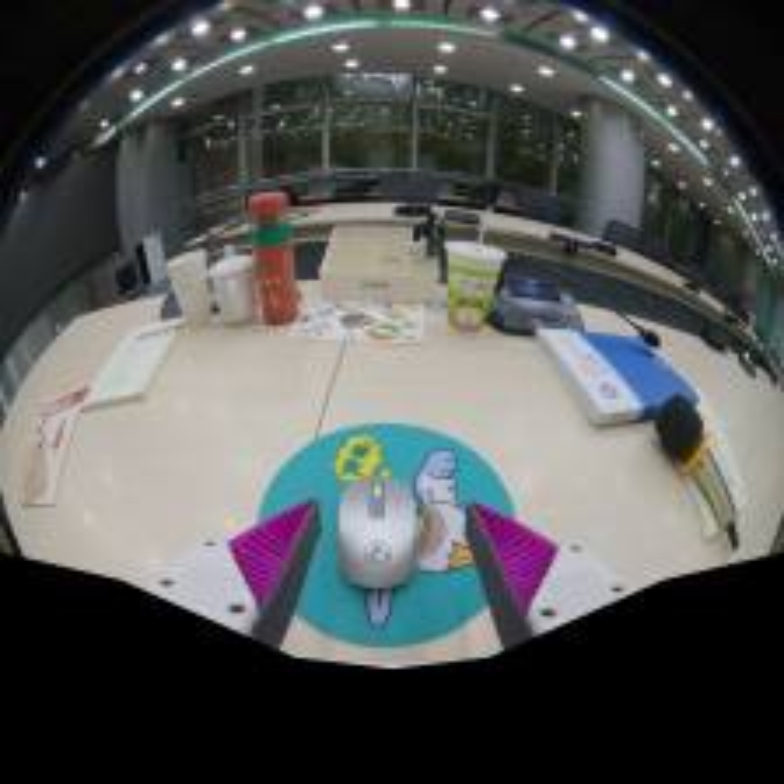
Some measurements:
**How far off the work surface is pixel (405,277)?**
It's 50 millimetres up.

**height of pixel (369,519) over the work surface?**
It's 38 millimetres up.

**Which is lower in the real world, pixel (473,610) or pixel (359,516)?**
Pixel (473,610) is lower.

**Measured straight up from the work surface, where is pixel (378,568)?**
Its height is 34 millimetres.

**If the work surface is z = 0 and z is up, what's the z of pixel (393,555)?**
It's 36 millimetres up.

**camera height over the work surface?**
The camera is at 240 millimetres.

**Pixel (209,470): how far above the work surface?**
It's 0 millimetres up.

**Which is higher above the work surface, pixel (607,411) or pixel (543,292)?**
Pixel (543,292) is higher.

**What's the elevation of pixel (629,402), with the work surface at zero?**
It's 29 millimetres up.

